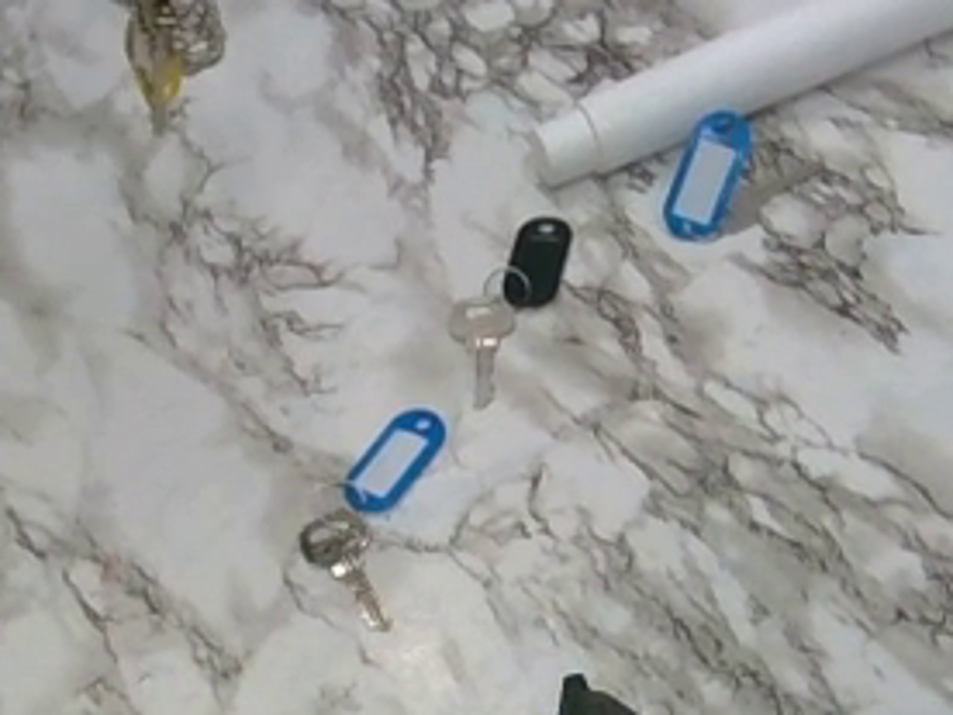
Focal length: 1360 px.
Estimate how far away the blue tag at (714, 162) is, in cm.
49.4
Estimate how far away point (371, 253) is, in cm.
56.0
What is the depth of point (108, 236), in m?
0.602
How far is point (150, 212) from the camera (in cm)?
60.4
